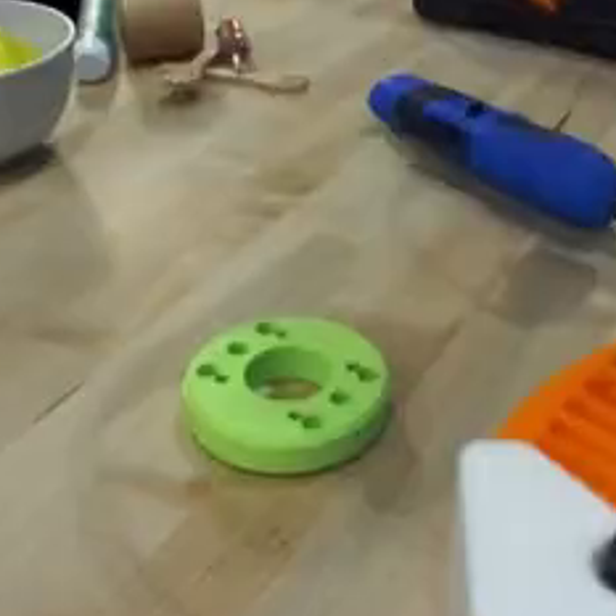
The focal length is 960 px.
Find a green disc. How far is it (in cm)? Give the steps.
Location: (284, 384)
Edges: (183, 396), (387, 396)
Size in the image = 387 - 183 = 204 px
Physical size ≈ 8.5 cm
Distance from the camera = focal length * physical size / size in the image = 960 * 8.5 / 204 = 40.0 cm
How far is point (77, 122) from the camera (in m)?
0.66
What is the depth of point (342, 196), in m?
0.59
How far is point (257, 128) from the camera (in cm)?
65.9
